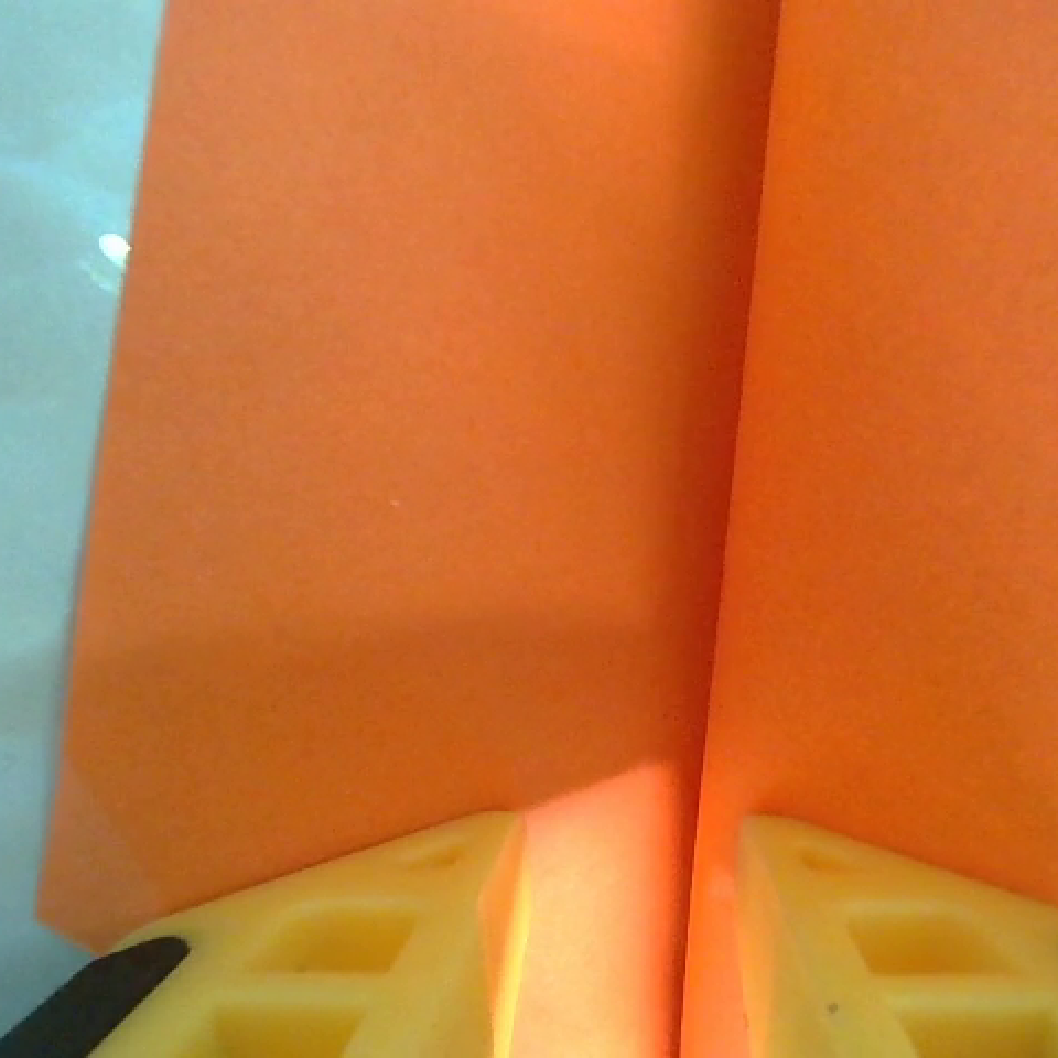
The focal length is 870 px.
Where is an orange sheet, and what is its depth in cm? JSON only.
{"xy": [408, 527], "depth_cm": 7.0}
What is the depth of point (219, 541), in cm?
6.2
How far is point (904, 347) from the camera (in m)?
0.07
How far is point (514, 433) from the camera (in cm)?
7.4
